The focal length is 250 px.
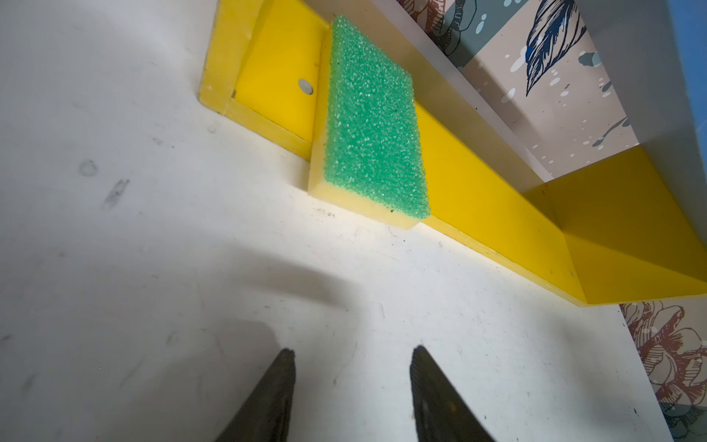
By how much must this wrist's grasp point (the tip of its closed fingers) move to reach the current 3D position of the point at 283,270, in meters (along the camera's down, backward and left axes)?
(-0.028, -0.019, 0.030)

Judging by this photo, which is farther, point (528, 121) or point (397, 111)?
point (528, 121)

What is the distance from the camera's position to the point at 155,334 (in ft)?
0.262

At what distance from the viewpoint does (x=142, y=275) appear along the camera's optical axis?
83 mm

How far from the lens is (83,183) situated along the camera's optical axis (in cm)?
8.1

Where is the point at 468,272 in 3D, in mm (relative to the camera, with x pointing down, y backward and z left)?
(45, -208, -97)

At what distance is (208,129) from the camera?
0.114 metres

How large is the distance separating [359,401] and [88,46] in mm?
175

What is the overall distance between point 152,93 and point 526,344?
12.43 inches

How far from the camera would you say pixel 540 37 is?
1.301ft

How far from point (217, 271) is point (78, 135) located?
2.47 inches

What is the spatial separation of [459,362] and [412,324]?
4.8 cm

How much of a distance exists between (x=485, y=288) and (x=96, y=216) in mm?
249

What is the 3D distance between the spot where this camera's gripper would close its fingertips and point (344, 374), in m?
0.025

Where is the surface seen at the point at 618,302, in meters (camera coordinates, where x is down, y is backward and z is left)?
(0.108, -0.330, -0.354)

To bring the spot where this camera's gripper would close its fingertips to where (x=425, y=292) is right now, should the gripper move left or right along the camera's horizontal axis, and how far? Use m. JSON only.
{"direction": "right", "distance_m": 0.049}

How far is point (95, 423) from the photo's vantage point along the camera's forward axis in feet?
0.218

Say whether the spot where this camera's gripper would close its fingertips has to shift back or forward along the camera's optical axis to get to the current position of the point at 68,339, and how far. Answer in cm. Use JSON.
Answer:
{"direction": "back", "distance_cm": 2.5}

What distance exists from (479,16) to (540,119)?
254 millimetres

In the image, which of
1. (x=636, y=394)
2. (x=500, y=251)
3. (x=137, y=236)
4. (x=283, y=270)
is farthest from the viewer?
(x=636, y=394)

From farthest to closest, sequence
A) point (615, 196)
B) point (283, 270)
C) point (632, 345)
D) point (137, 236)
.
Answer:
point (632, 345) → point (615, 196) → point (283, 270) → point (137, 236)

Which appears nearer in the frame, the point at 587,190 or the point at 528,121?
the point at 587,190

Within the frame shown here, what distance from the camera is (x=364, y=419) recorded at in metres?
0.111

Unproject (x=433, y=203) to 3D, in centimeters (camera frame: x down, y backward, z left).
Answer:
(-0.9, -19.0, -6.2)

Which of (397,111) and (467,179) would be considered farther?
(467,179)

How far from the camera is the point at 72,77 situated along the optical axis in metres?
0.089

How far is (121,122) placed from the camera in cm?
9.4
